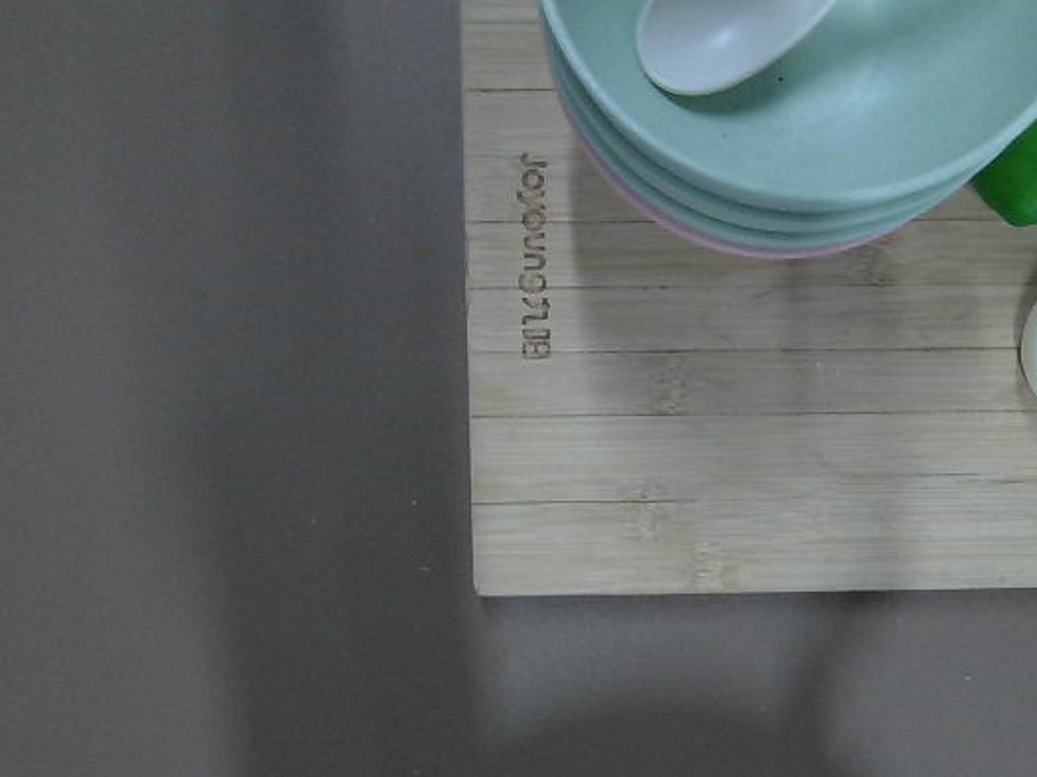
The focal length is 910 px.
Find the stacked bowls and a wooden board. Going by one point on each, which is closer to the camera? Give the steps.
Stacked bowls: pixel (929, 91), depth ~ 24.4 cm
Wooden board: pixel (789, 426), depth ~ 32.1 cm
Comparison: 24.4 < 32.1
Closer: stacked bowls
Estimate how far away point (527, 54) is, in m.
0.31
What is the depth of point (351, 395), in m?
0.33
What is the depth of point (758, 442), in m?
0.32
